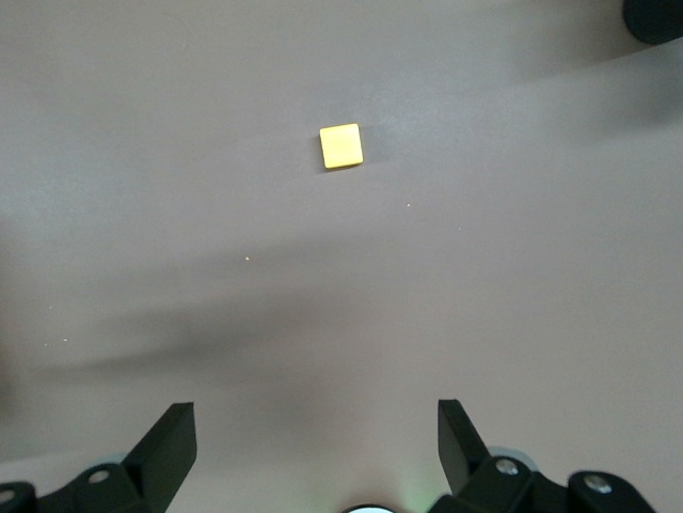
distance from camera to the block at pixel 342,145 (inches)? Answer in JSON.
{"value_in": 20.9}

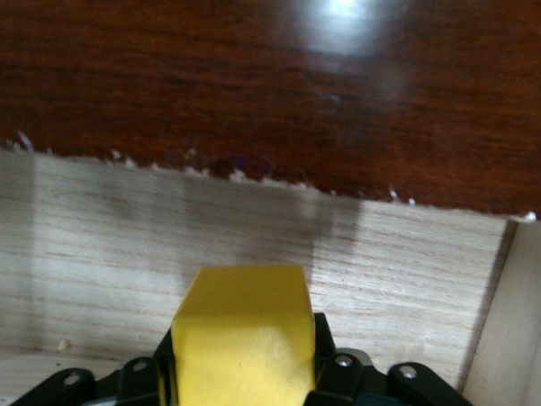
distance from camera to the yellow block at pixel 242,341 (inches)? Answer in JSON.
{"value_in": 4.7}

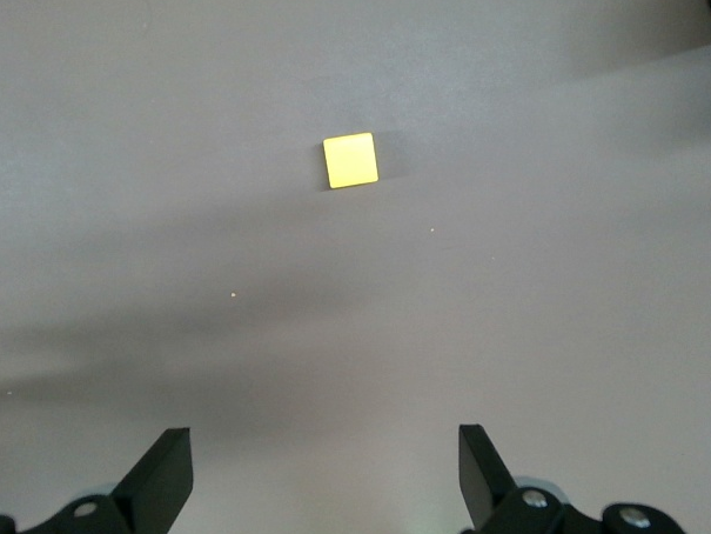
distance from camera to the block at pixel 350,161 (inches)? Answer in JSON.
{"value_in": 18.2}

